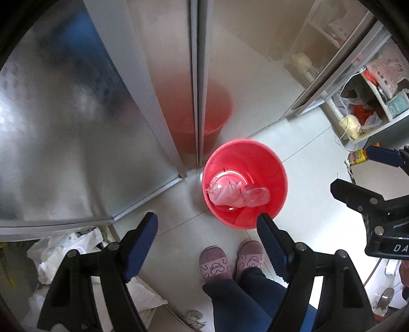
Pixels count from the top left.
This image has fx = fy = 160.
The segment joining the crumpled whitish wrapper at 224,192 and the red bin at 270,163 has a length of 8.0 inches.
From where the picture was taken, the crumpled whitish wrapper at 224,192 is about 21.3 inches away.
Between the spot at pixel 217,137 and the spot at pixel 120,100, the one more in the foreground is the spot at pixel 120,100.
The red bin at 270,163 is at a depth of 15.8 inches.
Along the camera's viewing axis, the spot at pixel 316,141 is 26.3 inches out.
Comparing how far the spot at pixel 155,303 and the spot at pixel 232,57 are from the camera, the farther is the spot at pixel 155,303.
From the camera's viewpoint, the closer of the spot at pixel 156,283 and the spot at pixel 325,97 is the spot at pixel 156,283.
